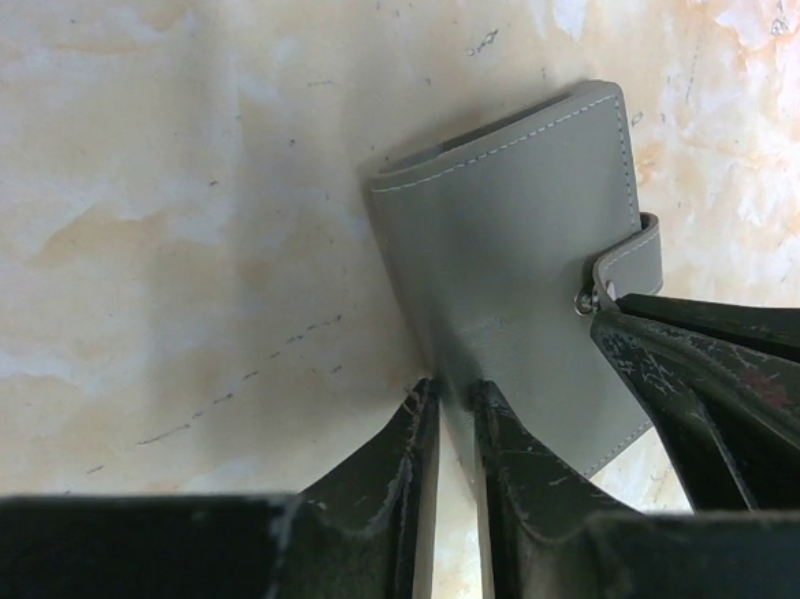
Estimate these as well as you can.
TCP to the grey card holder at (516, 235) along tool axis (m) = 0.03
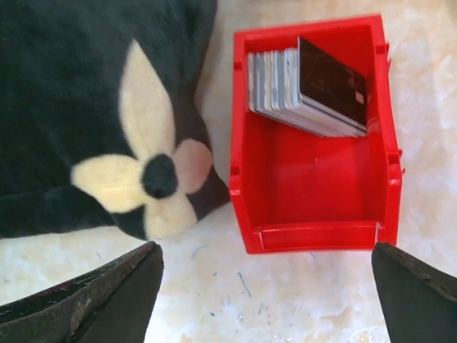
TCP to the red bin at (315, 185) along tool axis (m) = 0.14
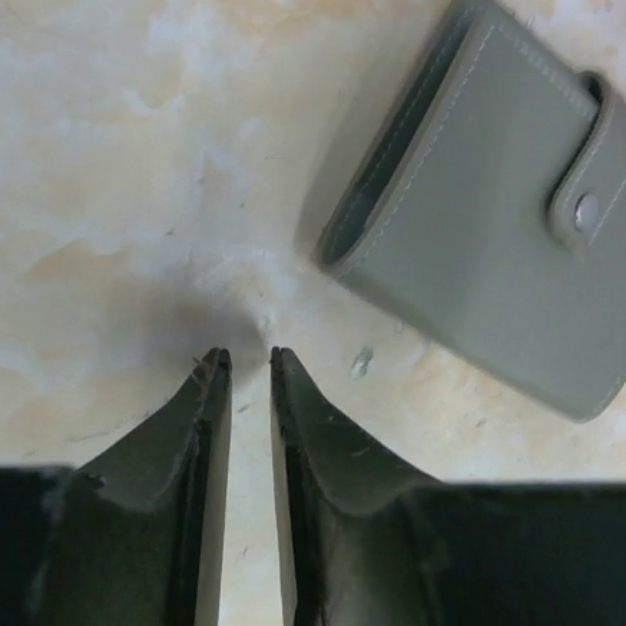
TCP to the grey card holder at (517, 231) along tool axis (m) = 0.03
